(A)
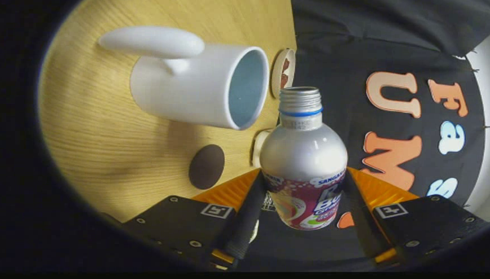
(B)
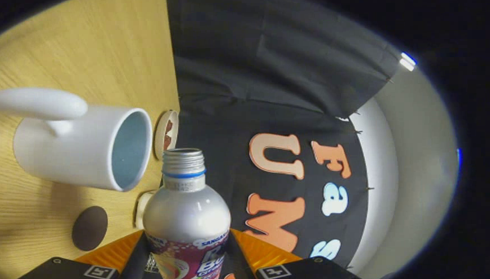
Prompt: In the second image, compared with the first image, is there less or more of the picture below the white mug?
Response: Less.

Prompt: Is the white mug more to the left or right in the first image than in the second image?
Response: Right.

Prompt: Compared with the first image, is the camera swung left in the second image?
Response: No.

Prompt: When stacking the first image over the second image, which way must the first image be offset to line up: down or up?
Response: Down.

